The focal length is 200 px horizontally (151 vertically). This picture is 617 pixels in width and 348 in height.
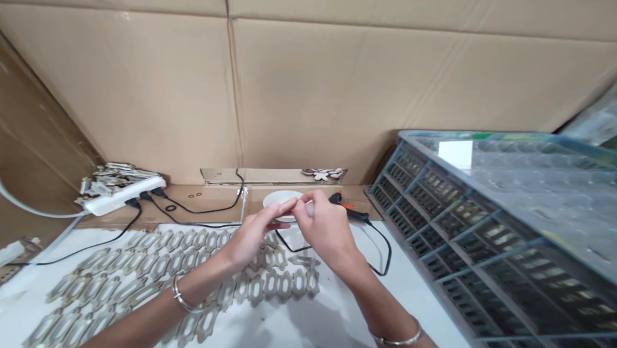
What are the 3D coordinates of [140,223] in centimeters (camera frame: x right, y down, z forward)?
(-37.8, 14.6, 39.1)

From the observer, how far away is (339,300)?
0.319 meters

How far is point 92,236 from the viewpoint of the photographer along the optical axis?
0.345 meters

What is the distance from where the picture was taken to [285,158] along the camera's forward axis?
544 millimetres

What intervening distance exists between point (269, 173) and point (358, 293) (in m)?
0.525

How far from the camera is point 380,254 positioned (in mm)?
433

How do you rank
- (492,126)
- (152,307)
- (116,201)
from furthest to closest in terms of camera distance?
(492,126), (116,201), (152,307)

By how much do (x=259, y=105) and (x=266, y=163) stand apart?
193 millimetres

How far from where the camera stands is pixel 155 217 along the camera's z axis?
1.349ft

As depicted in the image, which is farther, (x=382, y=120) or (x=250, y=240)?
(x=382, y=120)

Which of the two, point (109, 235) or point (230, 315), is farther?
point (109, 235)

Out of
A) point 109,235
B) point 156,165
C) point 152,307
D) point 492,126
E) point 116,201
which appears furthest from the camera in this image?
point 492,126

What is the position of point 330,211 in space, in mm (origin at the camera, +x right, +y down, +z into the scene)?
(26, 61, 247)

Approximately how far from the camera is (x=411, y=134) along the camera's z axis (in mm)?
502

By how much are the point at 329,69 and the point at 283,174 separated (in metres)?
0.392

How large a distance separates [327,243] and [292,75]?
1.292 feet

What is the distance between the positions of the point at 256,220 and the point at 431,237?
14.04 inches

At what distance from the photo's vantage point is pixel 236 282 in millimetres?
313

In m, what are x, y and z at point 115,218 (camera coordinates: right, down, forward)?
(-0.448, 0.134, 0.395)

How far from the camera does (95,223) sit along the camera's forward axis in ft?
1.237

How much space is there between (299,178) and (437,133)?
0.377 meters

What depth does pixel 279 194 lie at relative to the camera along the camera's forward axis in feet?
1.642
